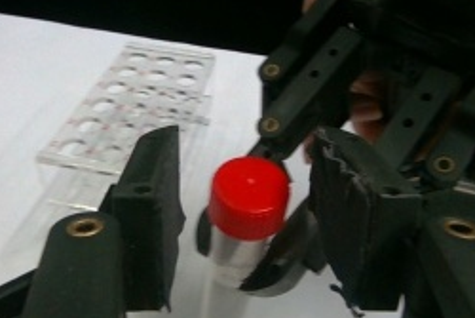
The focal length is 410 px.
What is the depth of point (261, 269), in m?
0.123
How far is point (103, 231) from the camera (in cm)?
6.8
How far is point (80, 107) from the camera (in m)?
0.285
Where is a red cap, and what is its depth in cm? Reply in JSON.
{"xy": [249, 197], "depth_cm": 10.6}
